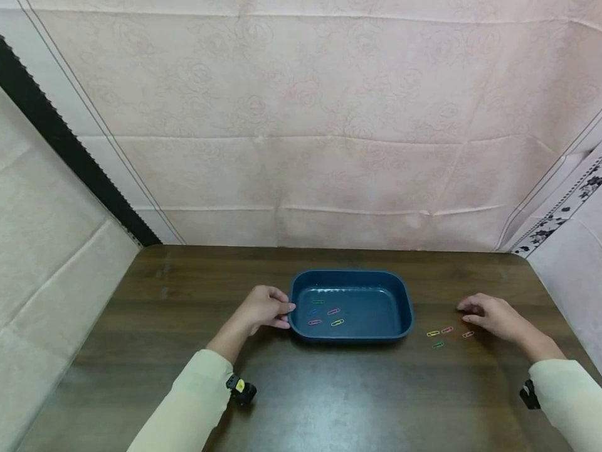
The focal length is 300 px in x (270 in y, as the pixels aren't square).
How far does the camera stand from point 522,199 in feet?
2.053

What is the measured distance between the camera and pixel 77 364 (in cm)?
58.6

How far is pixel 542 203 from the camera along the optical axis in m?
0.580

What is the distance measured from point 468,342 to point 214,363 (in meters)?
0.492

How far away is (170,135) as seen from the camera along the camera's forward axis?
51.6 centimetres

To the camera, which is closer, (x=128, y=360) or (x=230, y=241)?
(x=128, y=360)

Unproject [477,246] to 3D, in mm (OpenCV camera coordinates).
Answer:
(458, 60, 733)

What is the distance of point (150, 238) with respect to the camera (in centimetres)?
78.2

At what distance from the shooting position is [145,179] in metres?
0.602

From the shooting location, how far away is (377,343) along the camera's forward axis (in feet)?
1.924

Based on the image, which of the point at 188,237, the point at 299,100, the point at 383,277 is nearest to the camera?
the point at 299,100

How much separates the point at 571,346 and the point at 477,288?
21.1 cm

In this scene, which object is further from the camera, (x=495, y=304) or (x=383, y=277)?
(x=383, y=277)

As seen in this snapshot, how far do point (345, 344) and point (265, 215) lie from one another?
0.347 metres

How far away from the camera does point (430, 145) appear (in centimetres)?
48.6

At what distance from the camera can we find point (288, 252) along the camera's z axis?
0.790m

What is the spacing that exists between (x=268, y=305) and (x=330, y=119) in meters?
0.357

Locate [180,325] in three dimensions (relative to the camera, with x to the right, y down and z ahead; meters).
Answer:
(-0.245, 0.226, 0.635)

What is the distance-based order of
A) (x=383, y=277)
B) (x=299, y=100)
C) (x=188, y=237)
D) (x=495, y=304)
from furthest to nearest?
(x=188, y=237)
(x=383, y=277)
(x=495, y=304)
(x=299, y=100)

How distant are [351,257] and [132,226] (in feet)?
1.734

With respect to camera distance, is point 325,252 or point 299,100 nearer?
point 299,100

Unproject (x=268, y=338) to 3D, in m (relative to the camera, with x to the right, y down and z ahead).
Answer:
(-0.065, 0.251, 0.608)

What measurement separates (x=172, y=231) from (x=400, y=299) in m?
0.558
